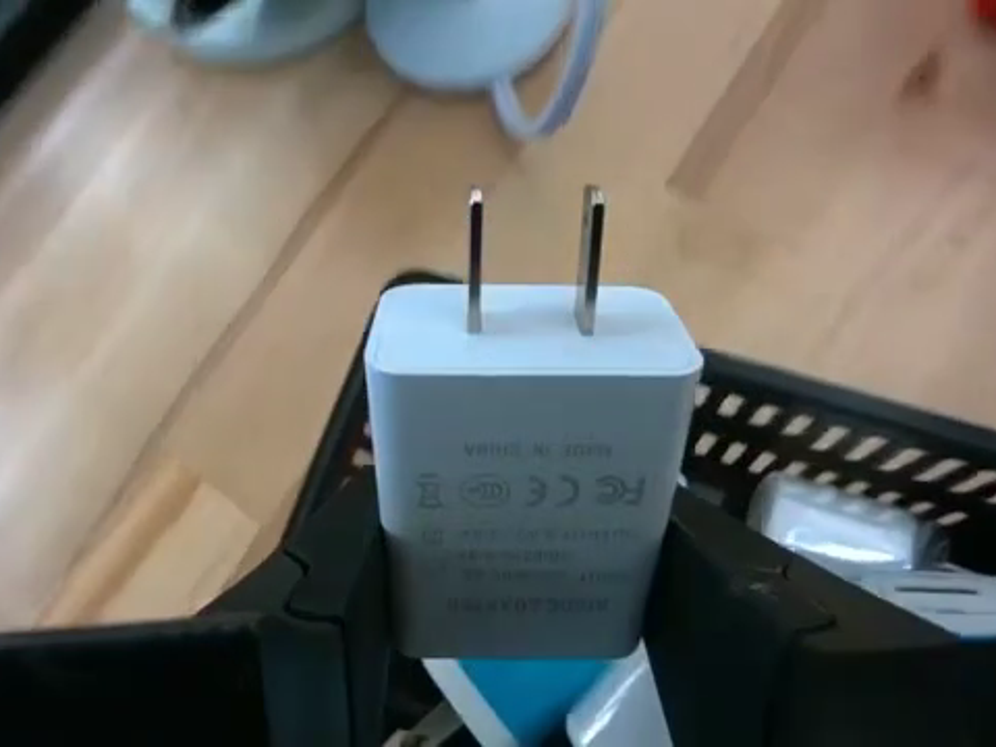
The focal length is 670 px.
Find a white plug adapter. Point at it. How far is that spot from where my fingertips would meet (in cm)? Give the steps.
Where the fingertips would meet: at (531, 497), depth ≈ 11.0 cm
White plug adapter: at (530, 386), depth ≈ 6.9 cm
Ahead = object depth - fingertip depth = 6.9 - 11.0 = -4.1 cm
Right of the fingertips ≈ -0.4 cm
Down from the fingertips ≈ -1.8 cm
Distance = √(ahead² + right² + down²) = √((-4.1)² + (-0.4)² + (-1.8)²) = 4.5 cm
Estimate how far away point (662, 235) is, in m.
0.19
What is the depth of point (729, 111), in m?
0.20
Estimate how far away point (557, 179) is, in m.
0.20
